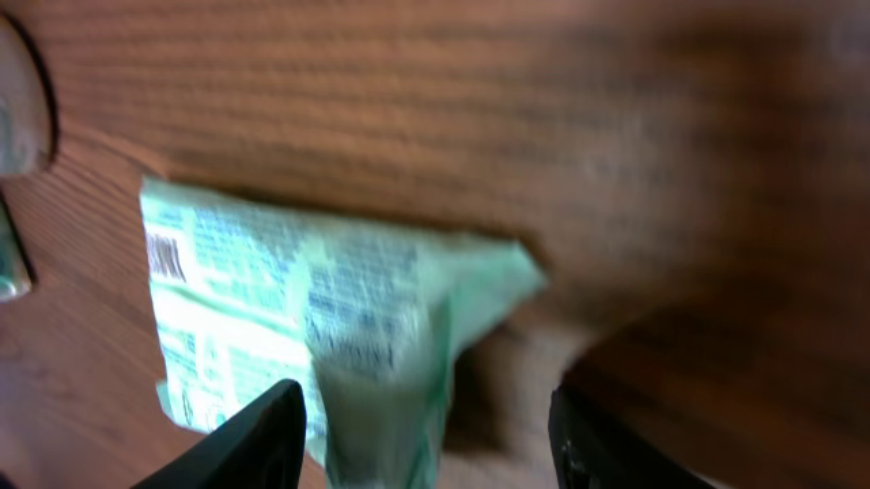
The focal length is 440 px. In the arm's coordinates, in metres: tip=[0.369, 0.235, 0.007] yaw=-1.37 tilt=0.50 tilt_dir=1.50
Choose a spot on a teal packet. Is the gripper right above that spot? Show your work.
Teal packet: pixel (336, 303)
Going straight down, the gripper lands at: (430, 403)
Offset right in the image ~ -0.023 m
Offset up in the image ~ 0.019 m
Image right, in the arm's axes = (cos(yaw), sin(yaw)) = (cos(-1.37), sin(-1.37)) = (0.199, -0.980)
Image up, in the arm's axes = (-sin(yaw), cos(yaw)) = (0.980, 0.199)
Move = offset right * image right + offset up * image up = -0.023 * (0.199, -0.980) + 0.019 * (0.980, 0.199) = (0.014, 0.026) m
New position = tip + move = (0.369, 0.235) + (0.014, 0.026) = (0.383, 0.261) m
Length of the move = sqrt(0.014**2 + 0.026**2) = 0.030 m
Lined up (within 0.02 m)? 0.030 >= 0.02, so no
